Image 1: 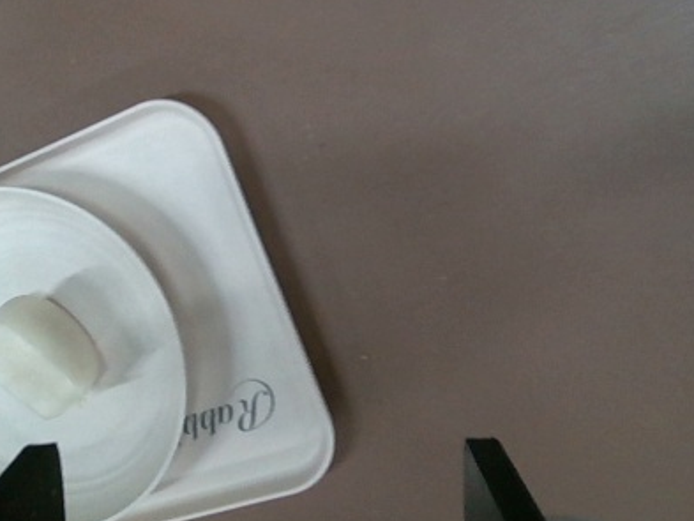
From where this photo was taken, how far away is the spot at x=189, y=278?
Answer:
In this image, the depth of the spot at x=189, y=278 is roughly 14 inches.
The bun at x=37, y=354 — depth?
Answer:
The photo places the bun at x=37, y=354 at a depth of 14 inches.
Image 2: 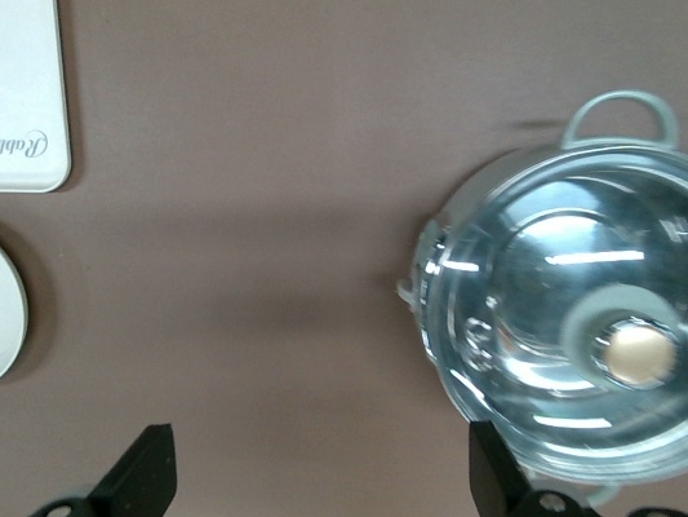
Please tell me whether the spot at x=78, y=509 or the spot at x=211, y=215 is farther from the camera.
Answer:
Seen from the camera, of the spot at x=78, y=509 and the spot at x=211, y=215 the further one is the spot at x=211, y=215.
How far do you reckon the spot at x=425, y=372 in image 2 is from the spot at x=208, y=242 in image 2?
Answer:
The real-world distance between the spot at x=425, y=372 in image 2 and the spot at x=208, y=242 in image 2 is approximately 10 inches.
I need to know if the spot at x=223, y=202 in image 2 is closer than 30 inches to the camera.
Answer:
Yes
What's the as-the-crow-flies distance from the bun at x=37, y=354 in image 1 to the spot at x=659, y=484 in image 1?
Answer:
The distance separating the bun at x=37, y=354 in image 1 and the spot at x=659, y=484 in image 1 is roughly 12 inches.
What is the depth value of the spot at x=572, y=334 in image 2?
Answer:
The camera sees the spot at x=572, y=334 in image 2 at a depth of 12 inches.
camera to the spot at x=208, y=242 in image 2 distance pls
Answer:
Seen from the camera, the spot at x=208, y=242 in image 2 lies at a depth of 20 inches.
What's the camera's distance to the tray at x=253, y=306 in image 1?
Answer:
The tray at x=253, y=306 in image 1 sits 14 inches from the camera.
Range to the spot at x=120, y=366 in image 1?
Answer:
The distance from the camera to the spot at x=120, y=366 in image 1 is 15 inches.
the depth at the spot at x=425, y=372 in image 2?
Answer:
The estimated depth of the spot at x=425, y=372 in image 2 from the camera is 20 inches.
